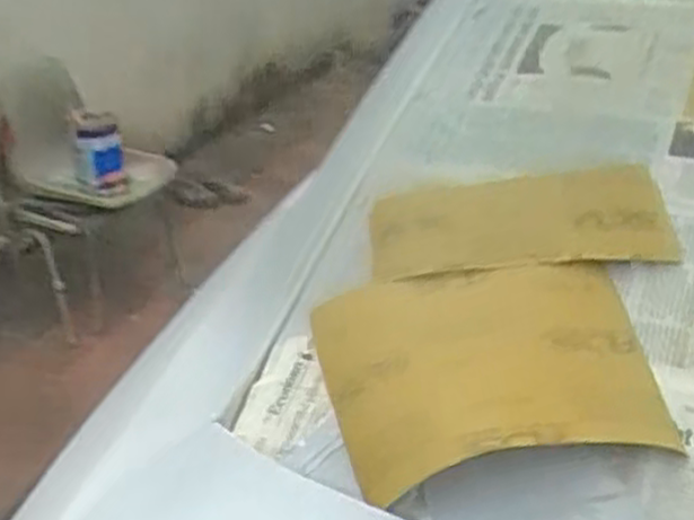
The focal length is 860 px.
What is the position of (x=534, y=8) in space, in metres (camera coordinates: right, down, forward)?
(0.197, -0.266, 0.932)

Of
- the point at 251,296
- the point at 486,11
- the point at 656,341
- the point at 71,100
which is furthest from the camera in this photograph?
the point at 71,100

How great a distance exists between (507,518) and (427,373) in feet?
0.355

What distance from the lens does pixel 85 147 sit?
2.597 m

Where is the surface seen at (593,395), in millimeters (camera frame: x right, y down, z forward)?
(153, 85, 552)

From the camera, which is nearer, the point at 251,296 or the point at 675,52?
the point at 251,296

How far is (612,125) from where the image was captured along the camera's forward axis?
0.756 metres

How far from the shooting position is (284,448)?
589mm

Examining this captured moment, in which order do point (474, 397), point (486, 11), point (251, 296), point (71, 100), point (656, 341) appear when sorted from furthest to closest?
point (71, 100) > point (486, 11) > point (251, 296) > point (656, 341) > point (474, 397)

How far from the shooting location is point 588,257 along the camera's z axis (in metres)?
0.645

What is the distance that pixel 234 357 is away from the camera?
0.657m

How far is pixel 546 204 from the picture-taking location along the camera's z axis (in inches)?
26.95

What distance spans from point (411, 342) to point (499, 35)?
415 millimetres

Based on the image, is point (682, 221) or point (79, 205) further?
point (79, 205)

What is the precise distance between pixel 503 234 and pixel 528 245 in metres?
0.026

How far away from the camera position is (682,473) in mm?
535

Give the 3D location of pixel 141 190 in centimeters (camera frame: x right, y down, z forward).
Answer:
(-66.0, -22.5, 274.0)

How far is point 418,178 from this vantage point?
30.69 inches

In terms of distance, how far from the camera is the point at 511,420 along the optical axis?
0.531 metres

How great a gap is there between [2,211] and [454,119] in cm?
211.0

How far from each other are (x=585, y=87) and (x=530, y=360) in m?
0.338

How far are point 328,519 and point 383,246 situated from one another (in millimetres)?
244

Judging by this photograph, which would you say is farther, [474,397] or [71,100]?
[71,100]
